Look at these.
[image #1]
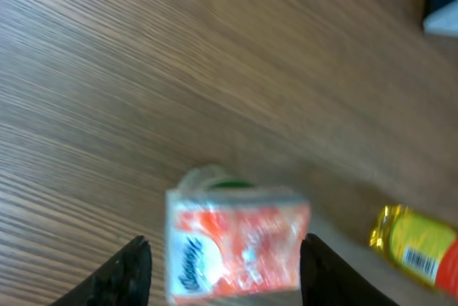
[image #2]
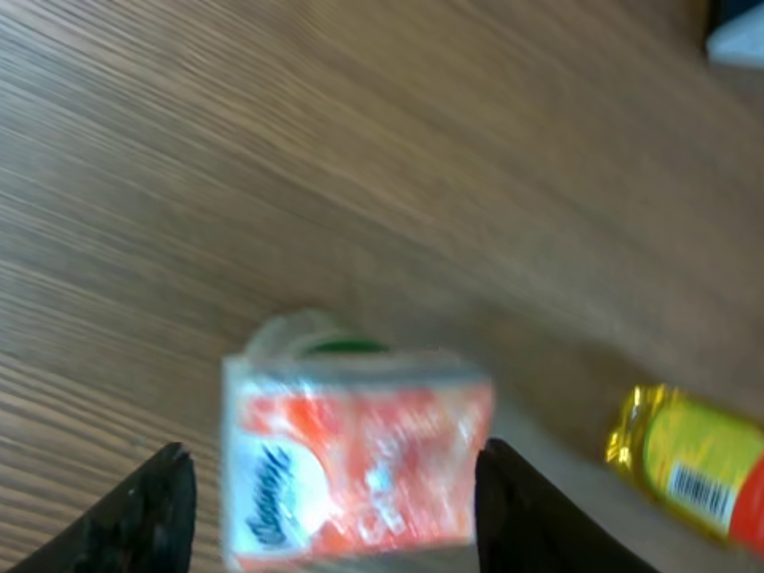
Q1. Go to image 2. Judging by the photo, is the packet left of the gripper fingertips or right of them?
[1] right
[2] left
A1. 1

